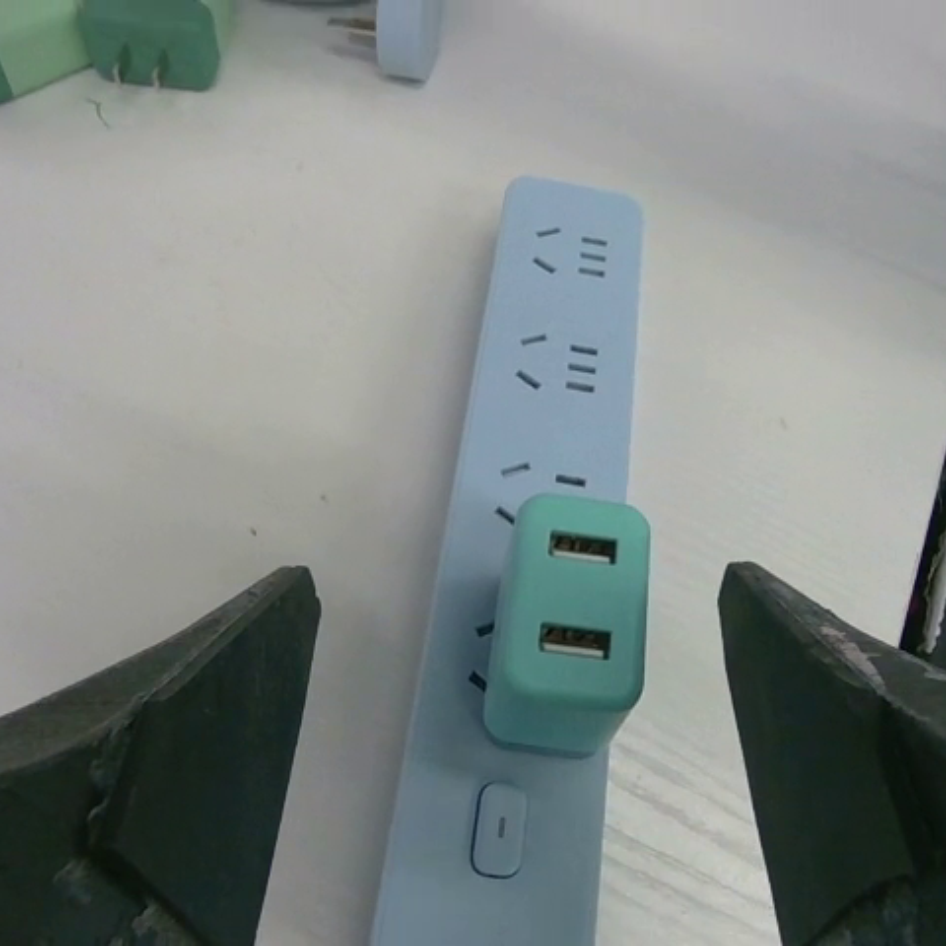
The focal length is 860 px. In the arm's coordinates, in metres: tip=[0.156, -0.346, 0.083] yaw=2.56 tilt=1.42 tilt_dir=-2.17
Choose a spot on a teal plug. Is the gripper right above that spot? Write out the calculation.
Teal plug: at (566, 669)
Where the gripper would land: (517, 587)
Gap right in the picture ≈ 0.009 m
Gap up in the picture ≈ -0.015 m
Picture right, in the arm's axes = (cos(yaw), sin(yaw)) = (cos(2.56), sin(2.56)) = (-0.836, 0.549)
Picture up, in the arm's axes = (-sin(yaw), cos(yaw)) = (-0.549, -0.836)
Move = gap right × picture right + gap up × picture up = 0.009 × (-0.836, 0.549) + (-0.015) × (-0.549, -0.836) = (0.001, 0.017) m
Goal = tip + move = (0.156, -0.346) + (0.001, 0.017) = (0.157, -0.329) m
Length of the move = √(0.001² + 0.017²) = 0.017 m
Lined up (within 0.02 m)? 0.017 < 0.02, so yes
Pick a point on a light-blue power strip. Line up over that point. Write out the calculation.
Light-blue power strip: at (548, 424)
Where the gripper would land: (517, 587)
Gap right in the picture ≈ 0.013 m
Gap up in the picture ≈ 0.065 m
Picture right, in the arm's axes = (cos(yaw), sin(yaw)) = (cos(2.56), sin(2.56)) = (-0.836, 0.549)
Picture up, in the arm's axes = (-sin(yaw), cos(yaw)) = (-0.549, -0.836)
Move = gap right × picture right + gap up × picture up = 0.013 × (-0.836, 0.549) + 0.065 × (-0.549, -0.836) = (-0.047, -0.047) m
Goal = tip + move = (0.156, -0.346) + (-0.047, -0.047) = (0.109, -0.393) m
Length of the move = √((-0.047)² + (-0.047)²) = 0.066 m
Already lined up (within 0.02 m)? 0.066 ≥ 0.02, so no
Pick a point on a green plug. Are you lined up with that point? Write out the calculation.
Green plug: at (152, 38)
Where the gripper would land: (517, 587)
Gap right in the picture ≈ -0.119 m
Gap up in the picture ≈ 0.214 m
Picture right, in the arm's axes = (cos(yaw), sin(yaw)) = (cos(2.56), sin(2.56)) = (-0.836, 0.549)
Picture up, in the arm's axes = (-sin(yaw), cos(yaw)) = (-0.549, -0.836)
Move = gap right × picture right + gap up × picture up = -0.119 × (-0.836, 0.549) + 0.214 × (-0.549, -0.836) = (-0.018, -0.244) m
Goal = tip + move = (0.156, -0.346) + (-0.018, -0.244) = (0.138, -0.590) m
Length of the move = √((-0.018)² + (-0.244)²) = 0.245 m
Lined up (within 0.02 m)? 0.245 ≥ 0.02, so no
